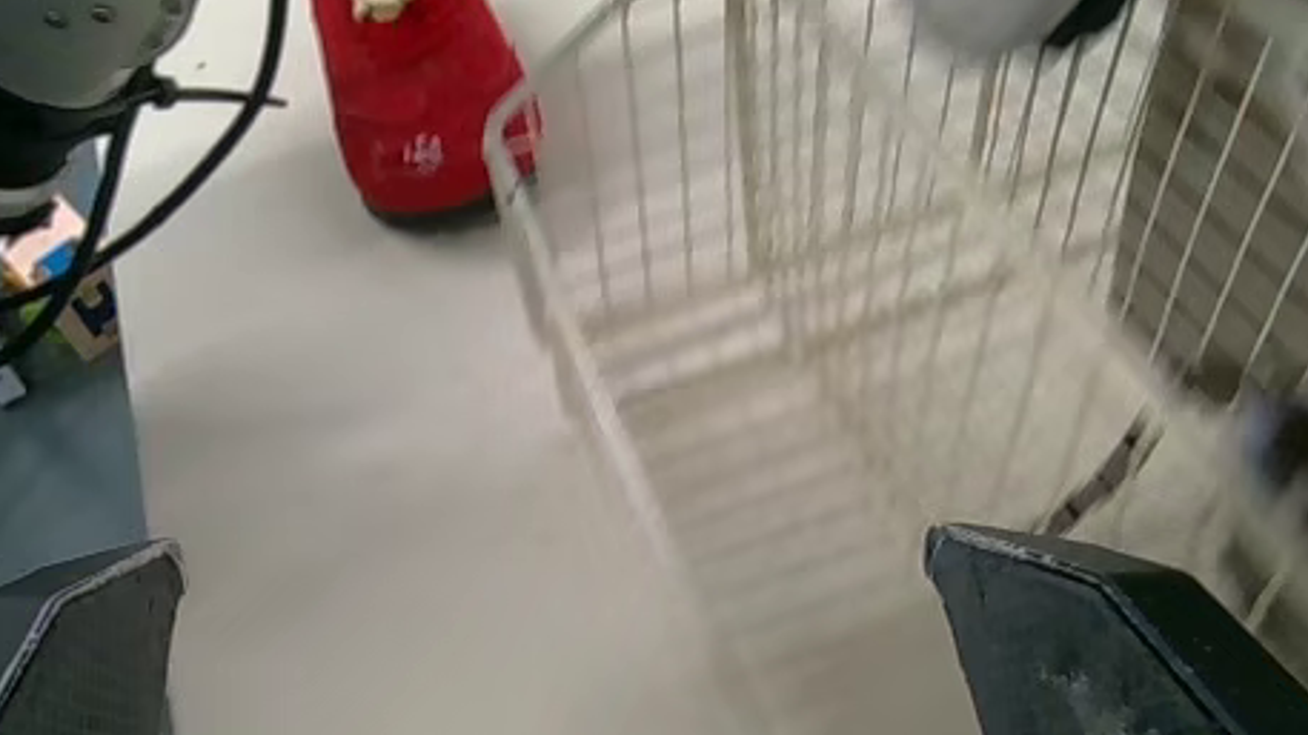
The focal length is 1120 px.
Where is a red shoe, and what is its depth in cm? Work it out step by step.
Location: (422, 61)
Endpoints: (324, 67), (504, 33)
Apparent size = √((504 − 324)² + (67 − 33)²) = 183 px
True size ≈ 6.9 cm
Distance = focal length × true size ÷ apparent size = 1120 × 6.9 ÷ 183 = 42.2 cm
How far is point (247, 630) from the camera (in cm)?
34.1
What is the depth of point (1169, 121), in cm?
24.1
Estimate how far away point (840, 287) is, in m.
0.344
